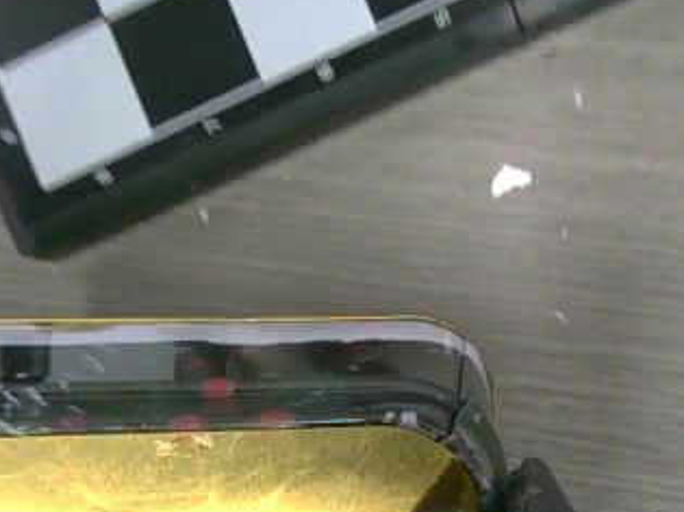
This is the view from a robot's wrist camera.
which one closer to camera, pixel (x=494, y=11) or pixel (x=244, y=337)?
pixel (x=244, y=337)
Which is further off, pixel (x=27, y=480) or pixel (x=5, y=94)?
pixel (x=5, y=94)
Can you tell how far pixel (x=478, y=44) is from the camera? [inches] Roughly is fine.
9 inches
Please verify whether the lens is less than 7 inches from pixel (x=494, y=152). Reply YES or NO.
NO
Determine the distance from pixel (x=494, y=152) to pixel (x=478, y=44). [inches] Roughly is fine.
1 inch
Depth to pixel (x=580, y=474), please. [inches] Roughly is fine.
9 inches
